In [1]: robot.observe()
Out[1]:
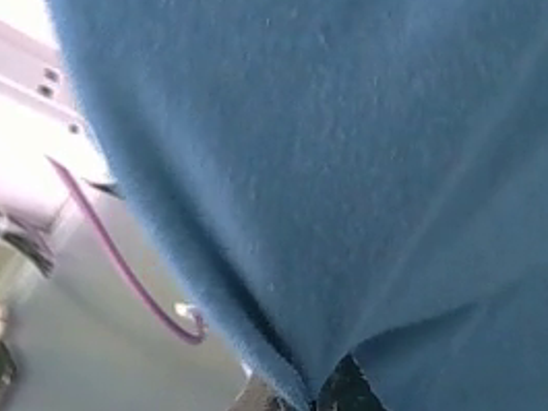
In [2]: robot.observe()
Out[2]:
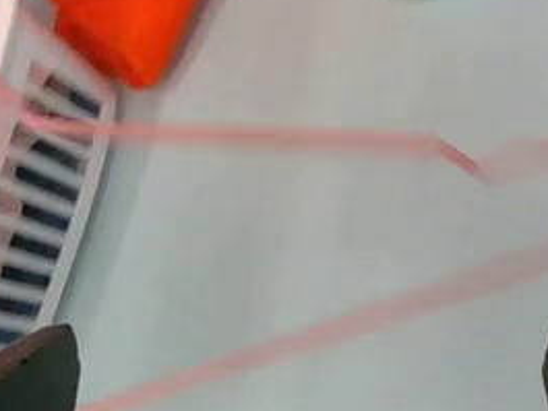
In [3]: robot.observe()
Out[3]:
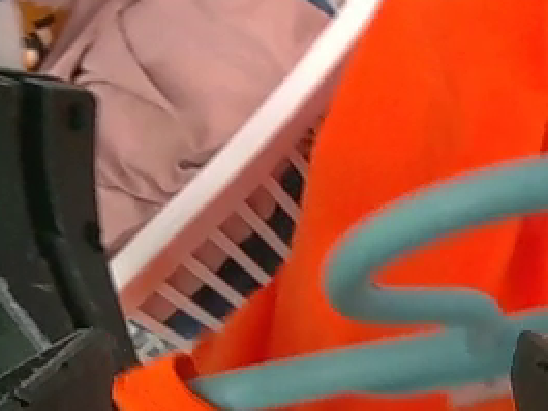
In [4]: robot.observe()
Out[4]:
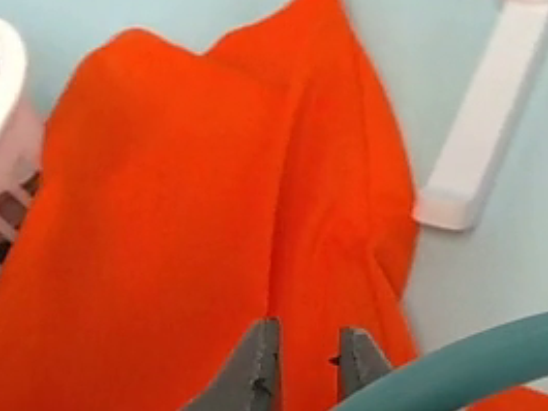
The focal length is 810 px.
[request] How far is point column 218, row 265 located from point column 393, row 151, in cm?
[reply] approximately 12.2 cm
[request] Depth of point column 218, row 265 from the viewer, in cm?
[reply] approximately 43.9 cm
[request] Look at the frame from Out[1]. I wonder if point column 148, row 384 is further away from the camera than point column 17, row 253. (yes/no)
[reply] no
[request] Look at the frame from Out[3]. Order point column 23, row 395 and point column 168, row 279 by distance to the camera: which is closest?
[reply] point column 23, row 395
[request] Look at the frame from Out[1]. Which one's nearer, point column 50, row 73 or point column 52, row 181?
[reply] point column 50, row 73
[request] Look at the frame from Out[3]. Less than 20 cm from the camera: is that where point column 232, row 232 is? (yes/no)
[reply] no
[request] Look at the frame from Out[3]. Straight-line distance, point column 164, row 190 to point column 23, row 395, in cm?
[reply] approximately 35.7 cm
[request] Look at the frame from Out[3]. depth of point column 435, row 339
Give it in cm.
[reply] approximately 17.3 cm
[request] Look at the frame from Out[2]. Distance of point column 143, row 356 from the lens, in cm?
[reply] approximately 52.8 cm
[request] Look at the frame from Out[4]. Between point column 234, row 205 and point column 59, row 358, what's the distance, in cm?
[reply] approximately 12.4 cm
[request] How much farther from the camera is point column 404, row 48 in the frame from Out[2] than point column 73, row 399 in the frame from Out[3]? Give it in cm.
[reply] 37.6 cm
